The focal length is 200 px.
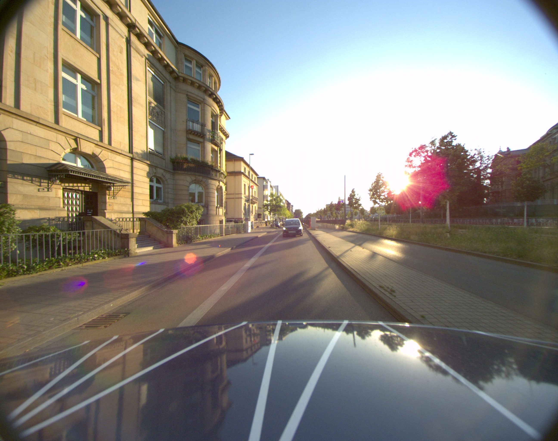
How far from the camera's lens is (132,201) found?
12267 millimetres

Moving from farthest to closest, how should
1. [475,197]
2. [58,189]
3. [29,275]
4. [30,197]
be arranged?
[475,197], [58,189], [30,197], [29,275]

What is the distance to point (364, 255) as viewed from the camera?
25.9ft

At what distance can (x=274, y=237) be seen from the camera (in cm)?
1821

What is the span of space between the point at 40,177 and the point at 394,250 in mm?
15603

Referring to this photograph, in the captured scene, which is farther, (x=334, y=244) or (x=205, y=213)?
(x=205, y=213)

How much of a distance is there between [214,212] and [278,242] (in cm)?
760

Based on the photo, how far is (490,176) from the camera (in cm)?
4144

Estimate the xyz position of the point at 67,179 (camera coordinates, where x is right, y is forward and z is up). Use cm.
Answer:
(-982, 906, 200)

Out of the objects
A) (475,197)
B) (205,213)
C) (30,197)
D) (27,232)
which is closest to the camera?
(27,232)

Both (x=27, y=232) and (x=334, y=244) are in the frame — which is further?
(x=334, y=244)

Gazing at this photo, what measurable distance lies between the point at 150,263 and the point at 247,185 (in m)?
32.3

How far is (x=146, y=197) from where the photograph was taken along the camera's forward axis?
1332cm

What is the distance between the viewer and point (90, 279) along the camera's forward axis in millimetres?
5305

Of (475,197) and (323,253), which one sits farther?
(475,197)

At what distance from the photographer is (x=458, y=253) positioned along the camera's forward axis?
25.7 ft

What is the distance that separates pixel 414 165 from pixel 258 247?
64.2 meters

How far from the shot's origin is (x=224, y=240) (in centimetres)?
1538

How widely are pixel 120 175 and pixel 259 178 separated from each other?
45538 millimetres

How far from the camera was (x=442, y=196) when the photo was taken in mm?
11692

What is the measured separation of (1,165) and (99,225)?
3.50 metres

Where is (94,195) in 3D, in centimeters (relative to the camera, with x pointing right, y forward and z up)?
(-977, 1033, 141)

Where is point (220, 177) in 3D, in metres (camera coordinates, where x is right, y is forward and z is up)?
(-5.90, 19.49, 4.46)
